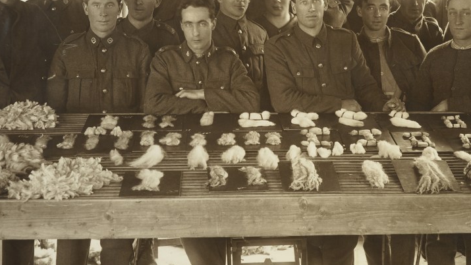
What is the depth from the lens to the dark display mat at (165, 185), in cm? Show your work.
Edge pixels: (121, 184), (181, 183)
Actual size across the view ≈ 30.1 cm
Size in the image = sqrt((181 - 121)^2 + (184 - 183)^2) = 60 px
Focal length ≈ 640 px
Distance = focal length * actual size / size in the image = 640 * 30.1 / 60 = 321.1 cm
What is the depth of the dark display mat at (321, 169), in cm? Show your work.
Edge pixels: (280, 176), (338, 176)
Actual size across the view ≈ 29.6 cm
Size in the image = 338 - 280 = 58 px
Distance = focal length * actual size / size in the image = 640 * 29.6 / 58 = 326.6 cm
